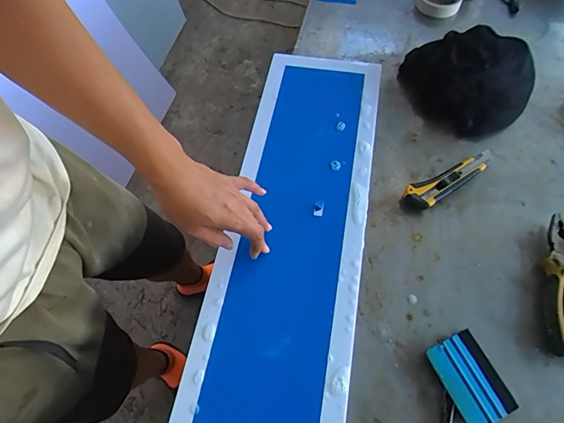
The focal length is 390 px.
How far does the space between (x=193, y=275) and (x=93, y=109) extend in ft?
2.73

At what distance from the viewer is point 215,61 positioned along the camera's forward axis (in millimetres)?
1773

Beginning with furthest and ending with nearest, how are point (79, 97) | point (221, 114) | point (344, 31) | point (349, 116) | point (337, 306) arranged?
point (221, 114), point (344, 31), point (349, 116), point (337, 306), point (79, 97)

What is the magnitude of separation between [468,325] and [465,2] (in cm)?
62.8

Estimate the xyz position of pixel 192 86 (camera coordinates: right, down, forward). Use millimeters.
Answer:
(-394, -549, 1714)

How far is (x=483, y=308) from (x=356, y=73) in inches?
17.42

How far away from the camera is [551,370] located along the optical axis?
47.3 cm

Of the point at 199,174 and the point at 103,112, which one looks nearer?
the point at 103,112

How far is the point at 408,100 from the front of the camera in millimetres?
693

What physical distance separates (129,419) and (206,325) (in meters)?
0.84

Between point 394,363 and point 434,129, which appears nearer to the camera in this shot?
point 394,363

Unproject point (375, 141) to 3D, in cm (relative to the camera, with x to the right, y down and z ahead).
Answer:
(15.1, -11.3, 63.4)

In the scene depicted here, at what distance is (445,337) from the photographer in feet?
1.61

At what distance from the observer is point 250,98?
1.67 metres

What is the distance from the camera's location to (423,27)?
0.76m

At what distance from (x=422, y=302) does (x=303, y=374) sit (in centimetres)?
23.8

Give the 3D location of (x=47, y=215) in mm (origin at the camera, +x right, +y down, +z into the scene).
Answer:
(-266, 4, 444)

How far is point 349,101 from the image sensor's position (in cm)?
66.0

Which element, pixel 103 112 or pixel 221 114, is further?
pixel 221 114

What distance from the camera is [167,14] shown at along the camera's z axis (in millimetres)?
1691

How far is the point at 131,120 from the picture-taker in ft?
1.28

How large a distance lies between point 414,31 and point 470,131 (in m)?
0.25

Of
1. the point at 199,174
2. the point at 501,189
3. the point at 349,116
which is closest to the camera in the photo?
the point at 199,174
